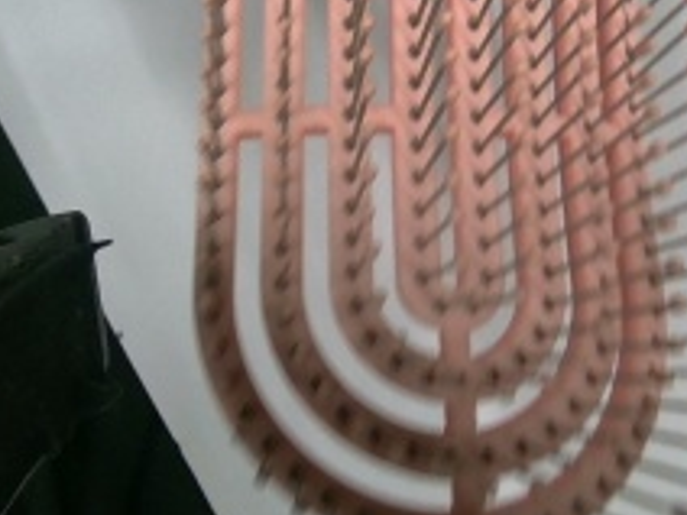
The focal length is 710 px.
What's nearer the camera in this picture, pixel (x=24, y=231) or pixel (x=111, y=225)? Pixel (x=24, y=231)
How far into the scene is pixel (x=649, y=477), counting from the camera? 19.3 centimetres
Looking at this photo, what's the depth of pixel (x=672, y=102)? 16.6 centimetres
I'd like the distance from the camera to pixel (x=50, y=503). 23.3 centimetres
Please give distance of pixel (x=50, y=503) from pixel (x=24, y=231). 17.7 centimetres
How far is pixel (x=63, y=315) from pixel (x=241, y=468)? 14.2 centimetres
